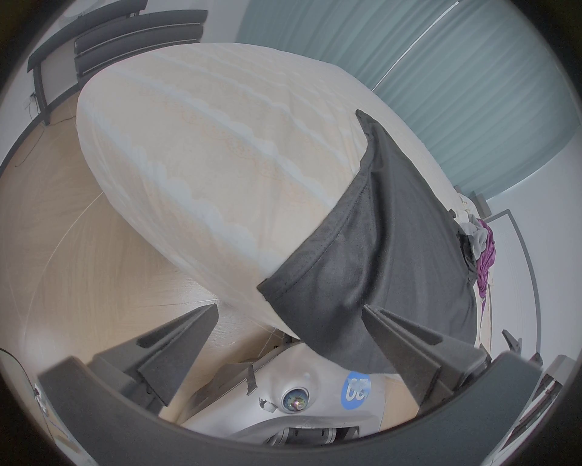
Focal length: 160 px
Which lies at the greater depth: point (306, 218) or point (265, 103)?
point (265, 103)
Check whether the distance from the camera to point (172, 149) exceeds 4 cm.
yep
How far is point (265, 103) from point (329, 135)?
around 8.9 cm
